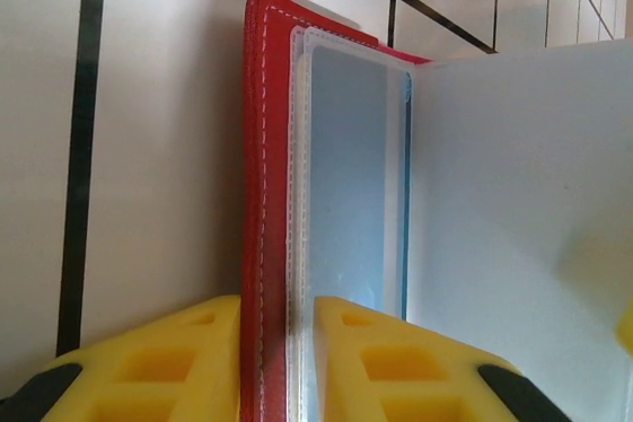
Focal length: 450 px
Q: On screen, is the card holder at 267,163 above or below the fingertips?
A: above
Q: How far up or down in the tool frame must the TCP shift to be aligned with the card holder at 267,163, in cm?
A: up: 3
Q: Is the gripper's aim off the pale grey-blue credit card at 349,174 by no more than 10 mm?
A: no
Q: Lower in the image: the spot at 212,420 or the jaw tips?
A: the spot at 212,420
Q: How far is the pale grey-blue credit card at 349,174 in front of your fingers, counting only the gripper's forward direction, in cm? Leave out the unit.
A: 3
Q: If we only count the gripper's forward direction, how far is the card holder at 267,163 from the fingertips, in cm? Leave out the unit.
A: 1
